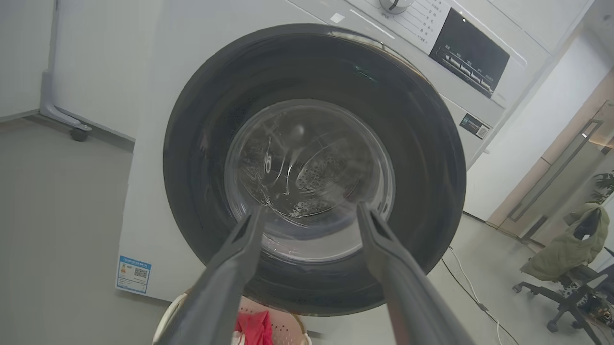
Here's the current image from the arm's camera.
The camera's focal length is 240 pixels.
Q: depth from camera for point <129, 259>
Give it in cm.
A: 46.3
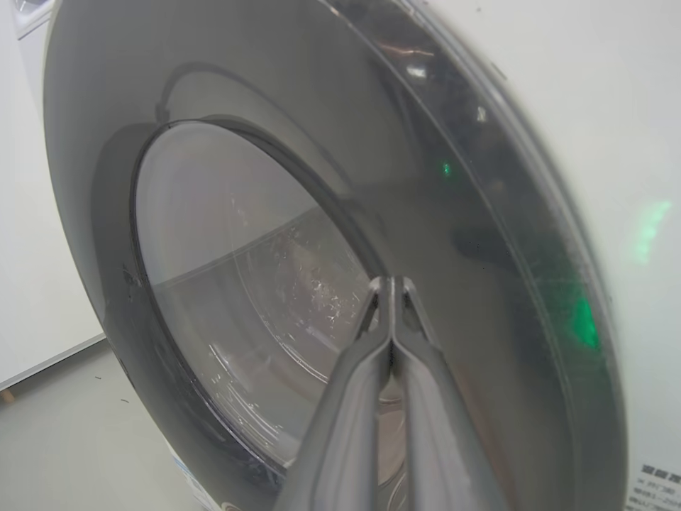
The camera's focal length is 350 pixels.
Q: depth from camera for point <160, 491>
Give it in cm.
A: 60.9
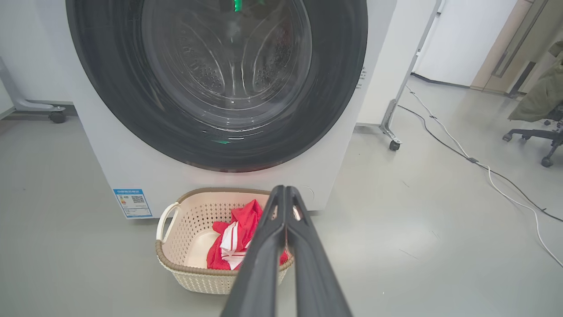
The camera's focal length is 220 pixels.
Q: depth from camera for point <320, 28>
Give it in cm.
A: 35.1
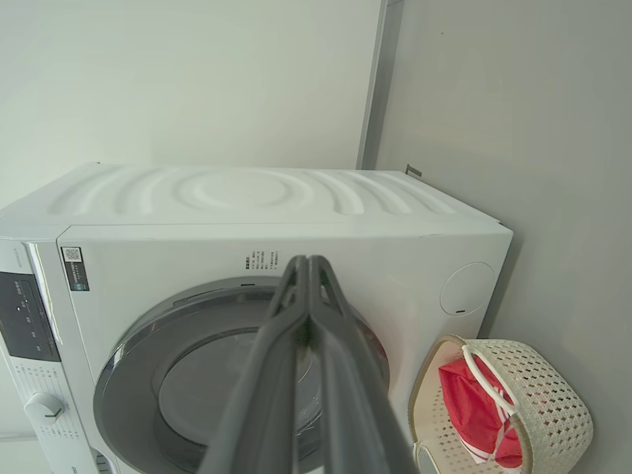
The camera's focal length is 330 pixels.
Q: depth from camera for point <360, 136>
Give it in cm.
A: 94.0
